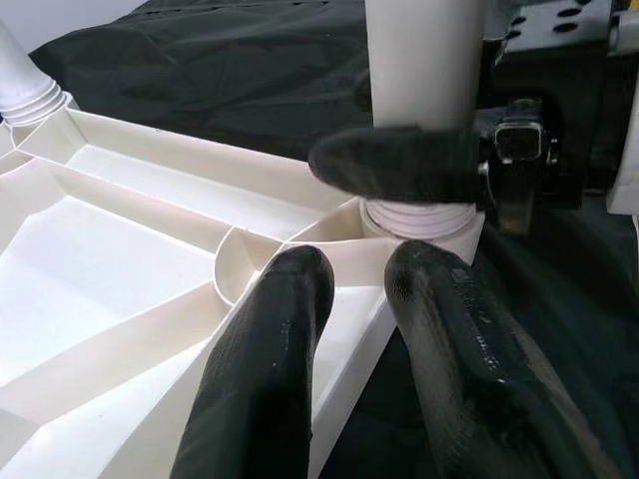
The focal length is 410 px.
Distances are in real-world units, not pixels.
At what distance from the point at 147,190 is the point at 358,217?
179 mm

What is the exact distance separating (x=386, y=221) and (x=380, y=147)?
49mm

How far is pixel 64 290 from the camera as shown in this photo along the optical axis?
0.244 meters

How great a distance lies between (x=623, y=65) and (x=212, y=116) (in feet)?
1.102

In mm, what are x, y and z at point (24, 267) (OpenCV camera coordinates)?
(-199, 20, 267)

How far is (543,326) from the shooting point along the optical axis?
0.663ft

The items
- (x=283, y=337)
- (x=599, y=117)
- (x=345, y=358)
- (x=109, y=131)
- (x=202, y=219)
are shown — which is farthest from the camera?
(x=109, y=131)

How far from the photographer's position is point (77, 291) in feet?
0.788

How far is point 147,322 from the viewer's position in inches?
7.06

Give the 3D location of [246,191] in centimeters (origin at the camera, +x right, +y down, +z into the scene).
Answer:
(-5.3, -3.2, 27.6)

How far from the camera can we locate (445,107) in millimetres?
135

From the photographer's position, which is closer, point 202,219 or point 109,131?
point 202,219

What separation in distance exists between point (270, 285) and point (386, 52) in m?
0.095

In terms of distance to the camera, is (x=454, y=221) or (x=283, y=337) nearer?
(x=283, y=337)

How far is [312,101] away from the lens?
0.353m

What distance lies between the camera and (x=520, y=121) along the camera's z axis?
0.361ft

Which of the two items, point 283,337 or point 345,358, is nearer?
point 283,337

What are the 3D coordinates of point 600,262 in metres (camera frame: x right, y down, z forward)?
(0.148, 0.013, 0.215)

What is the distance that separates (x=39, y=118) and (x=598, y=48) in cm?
37.6

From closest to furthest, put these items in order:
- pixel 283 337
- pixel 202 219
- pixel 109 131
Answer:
pixel 283 337 < pixel 202 219 < pixel 109 131

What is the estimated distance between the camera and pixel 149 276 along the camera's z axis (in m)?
0.237

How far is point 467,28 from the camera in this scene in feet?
0.401

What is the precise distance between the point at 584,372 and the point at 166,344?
196 millimetres
